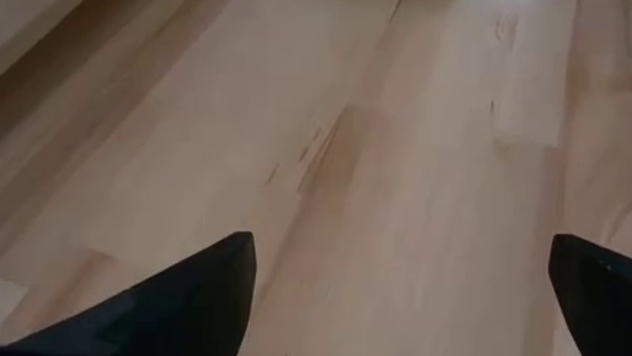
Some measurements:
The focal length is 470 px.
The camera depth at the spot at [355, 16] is 0.35 meters.
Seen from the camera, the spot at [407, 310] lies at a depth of 0.22 meters.
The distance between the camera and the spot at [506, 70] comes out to 0.33 meters.
